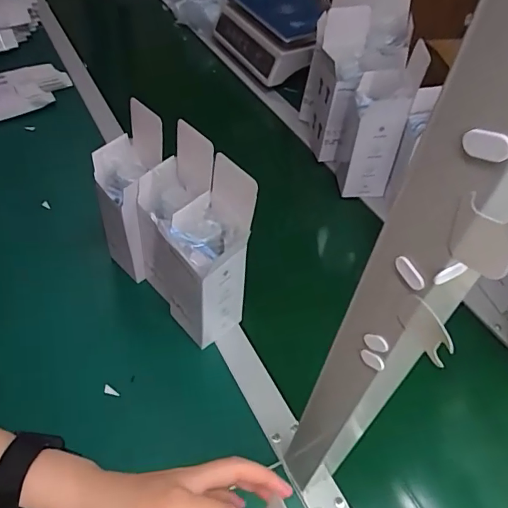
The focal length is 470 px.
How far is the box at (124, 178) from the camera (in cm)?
63.4
